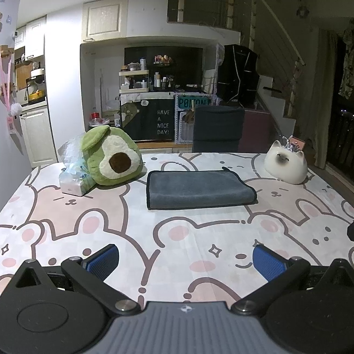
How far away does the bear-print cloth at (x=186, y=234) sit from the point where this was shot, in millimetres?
437 millimetres

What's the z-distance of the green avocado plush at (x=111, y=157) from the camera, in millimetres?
577 millimetres

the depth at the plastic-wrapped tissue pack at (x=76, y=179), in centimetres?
53 centimetres

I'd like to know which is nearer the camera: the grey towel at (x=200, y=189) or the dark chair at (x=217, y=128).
the grey towel

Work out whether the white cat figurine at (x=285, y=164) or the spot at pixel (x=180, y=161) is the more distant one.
the spot at pixel (x=180, y=161)

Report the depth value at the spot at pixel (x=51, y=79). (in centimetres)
173 centimetres

